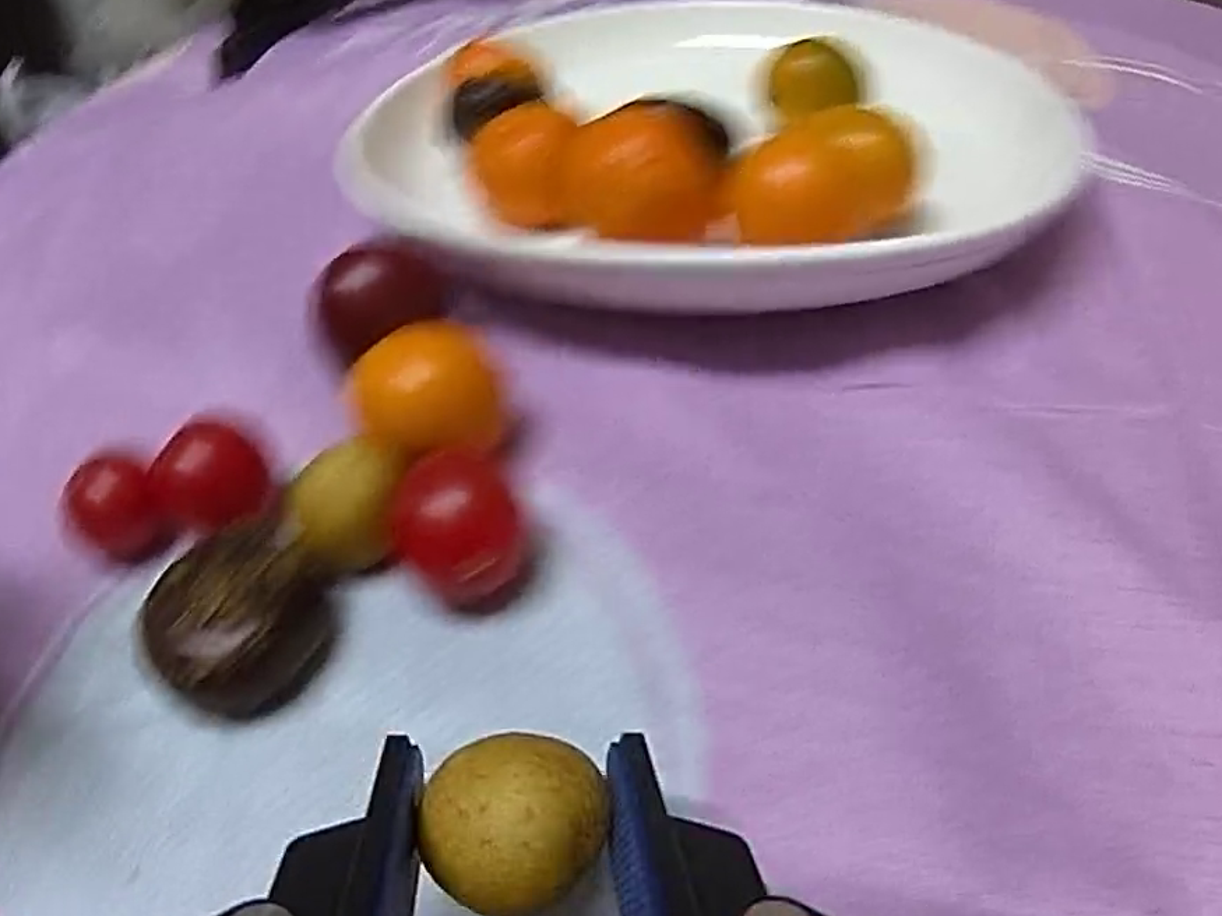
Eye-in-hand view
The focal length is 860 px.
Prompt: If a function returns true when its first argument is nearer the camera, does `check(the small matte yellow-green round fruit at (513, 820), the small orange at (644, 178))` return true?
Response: Yes

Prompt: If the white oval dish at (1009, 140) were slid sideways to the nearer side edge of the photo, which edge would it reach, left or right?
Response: Right

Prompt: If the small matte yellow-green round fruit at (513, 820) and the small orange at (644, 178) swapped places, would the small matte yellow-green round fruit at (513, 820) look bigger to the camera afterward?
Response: No

